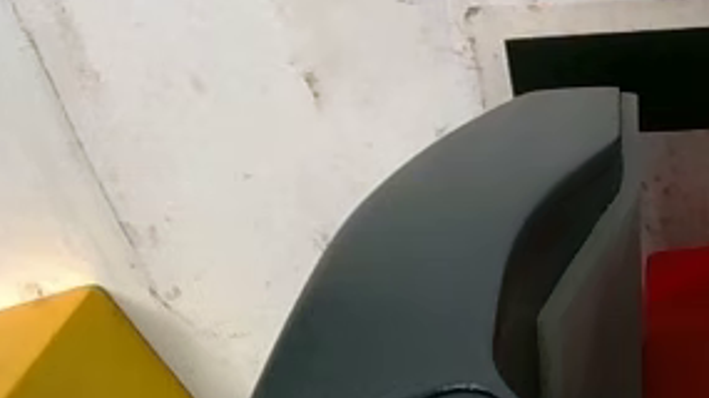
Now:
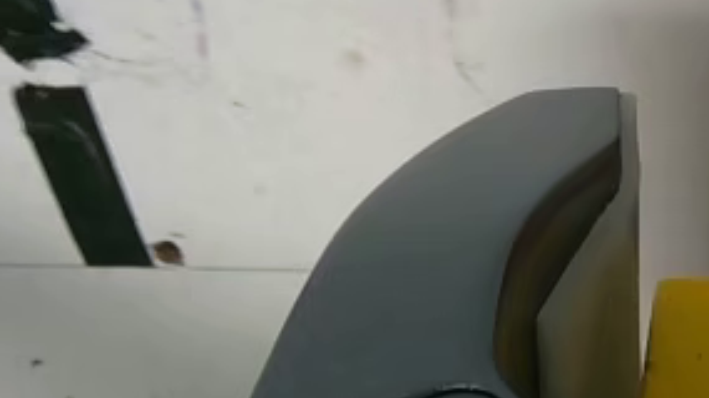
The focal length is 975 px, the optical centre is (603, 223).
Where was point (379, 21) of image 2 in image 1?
[52, 251]
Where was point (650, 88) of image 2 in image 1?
hidden
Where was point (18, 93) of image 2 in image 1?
out of view
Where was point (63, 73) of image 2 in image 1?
out of view
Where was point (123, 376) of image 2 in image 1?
out of view
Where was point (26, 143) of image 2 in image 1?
out of view
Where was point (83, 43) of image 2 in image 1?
out of view
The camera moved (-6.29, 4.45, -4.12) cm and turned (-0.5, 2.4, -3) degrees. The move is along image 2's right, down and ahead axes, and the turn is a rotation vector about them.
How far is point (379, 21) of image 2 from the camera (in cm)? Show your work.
In image 1: (52, 251)
Lens distortion: small
Without the rotation = (52, 251) rotated by (0.5, -2.4, 3) degrees = (-4, 212)
Disparity in x = -4 - 379 = -383 px
Pixels from centre = -4 - 603 = -607 px
Depth = (focal length · move right - pixels from centre · move ahead) / disparity = (975 · (-6.29) - (-607) · (-4.12)) / (-383) = (-6132.75 - 2500.84) / (-383) = -8633.59 / (-383) = 22.5 cm
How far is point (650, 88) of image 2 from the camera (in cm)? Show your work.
In image 1: hidden, so can't triangulate
Estimated depth ≈ 22.9 cm
